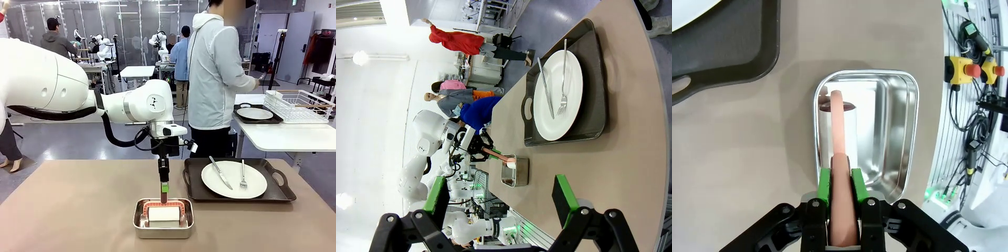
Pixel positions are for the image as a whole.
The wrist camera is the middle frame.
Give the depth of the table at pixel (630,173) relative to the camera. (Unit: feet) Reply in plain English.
The depth is 0.9 feet.

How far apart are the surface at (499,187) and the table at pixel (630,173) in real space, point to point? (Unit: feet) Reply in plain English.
I get 2.7 feet.

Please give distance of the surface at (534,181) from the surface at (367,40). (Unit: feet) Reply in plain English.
Just about 17.9 feet.

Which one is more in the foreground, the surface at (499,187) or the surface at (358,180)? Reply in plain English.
Closer: the surface at (499,187)

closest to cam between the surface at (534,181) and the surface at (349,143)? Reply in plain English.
The surface at (534,181) sits closer.

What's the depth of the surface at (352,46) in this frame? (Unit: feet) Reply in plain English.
The surface at (352,46) sits about 12.1 feet away.

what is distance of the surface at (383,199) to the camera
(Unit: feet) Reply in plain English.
I'd say 13.5 feet.

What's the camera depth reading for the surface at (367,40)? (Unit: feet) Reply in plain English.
12.1 feet or so.

